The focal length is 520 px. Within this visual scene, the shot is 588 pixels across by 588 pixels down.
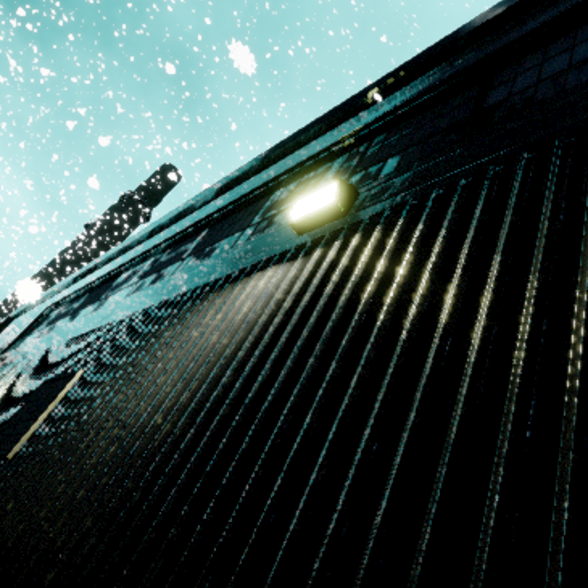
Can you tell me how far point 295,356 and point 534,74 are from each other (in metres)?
2.76

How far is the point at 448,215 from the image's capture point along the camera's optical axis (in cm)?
264

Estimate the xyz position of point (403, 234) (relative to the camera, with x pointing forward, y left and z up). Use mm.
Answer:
(2796, -581, 318)

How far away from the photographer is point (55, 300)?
10.9 m

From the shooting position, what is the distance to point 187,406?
2.88 m

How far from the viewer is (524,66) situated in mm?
3963

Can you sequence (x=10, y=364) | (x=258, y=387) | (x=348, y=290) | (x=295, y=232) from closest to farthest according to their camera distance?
(x=258, y=387), (x=348, y=290), (x=295, y=232), (x=10, y=364)

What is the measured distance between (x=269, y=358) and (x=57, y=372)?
12.7 feet

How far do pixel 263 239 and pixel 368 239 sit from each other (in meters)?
1.52

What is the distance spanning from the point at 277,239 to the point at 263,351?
1535 millimetres

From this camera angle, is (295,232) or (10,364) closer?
(295,232)

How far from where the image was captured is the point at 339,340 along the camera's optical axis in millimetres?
2397

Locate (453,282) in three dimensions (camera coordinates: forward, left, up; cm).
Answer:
(218, -66, 5)

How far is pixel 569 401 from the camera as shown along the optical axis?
1427mm

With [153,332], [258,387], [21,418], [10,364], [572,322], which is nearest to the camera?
[572,322]

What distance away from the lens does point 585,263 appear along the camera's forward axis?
1786mm

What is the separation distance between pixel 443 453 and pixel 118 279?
787 cm

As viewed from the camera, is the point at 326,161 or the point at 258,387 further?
the point at 326,161

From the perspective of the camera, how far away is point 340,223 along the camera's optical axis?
11.5 ft

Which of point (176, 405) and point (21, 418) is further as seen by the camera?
point (21, 418)

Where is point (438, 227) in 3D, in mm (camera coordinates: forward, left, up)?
(2606, -715, 327)

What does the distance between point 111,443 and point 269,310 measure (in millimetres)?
1297

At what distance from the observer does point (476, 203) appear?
2.56 metres
